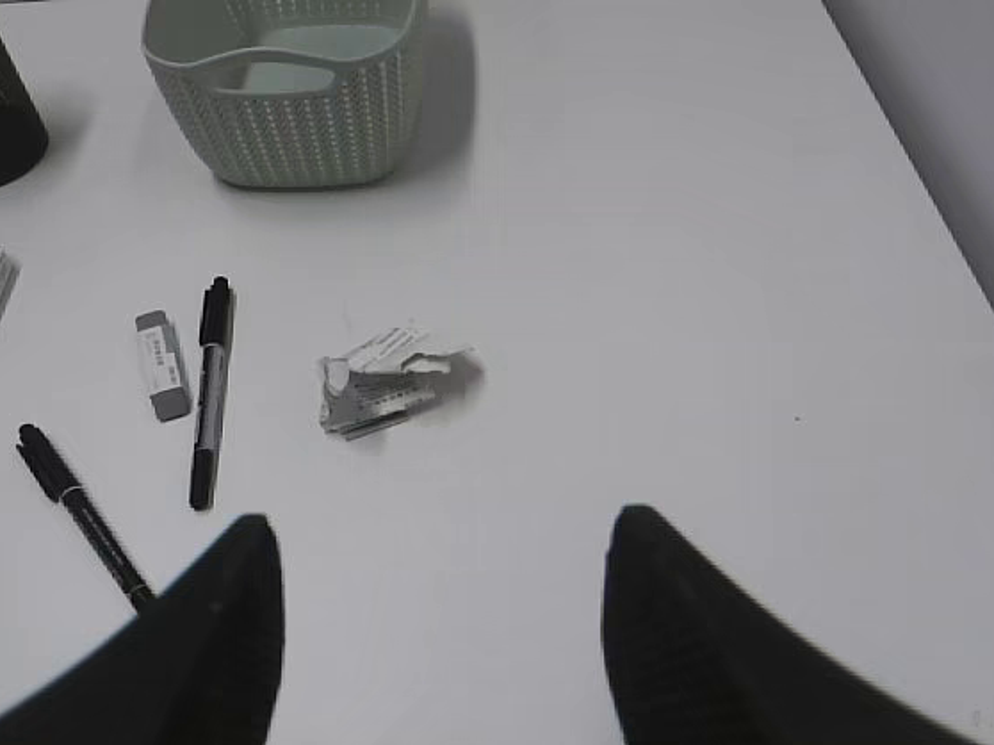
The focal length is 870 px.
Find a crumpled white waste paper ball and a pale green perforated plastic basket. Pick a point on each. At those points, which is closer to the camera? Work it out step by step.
Crumpled white waste paper ball: at (385, 378), depth ≈ 40.9 cm
Pale green perforated plastic basket: at (294, 111), depth ≈ 46.0 cm
Compare the depths: 40.9 < 46.0
Closer: crumpled white waste paper ball
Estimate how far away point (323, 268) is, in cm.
47.7
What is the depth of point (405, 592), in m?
0.358
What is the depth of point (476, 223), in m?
0.492
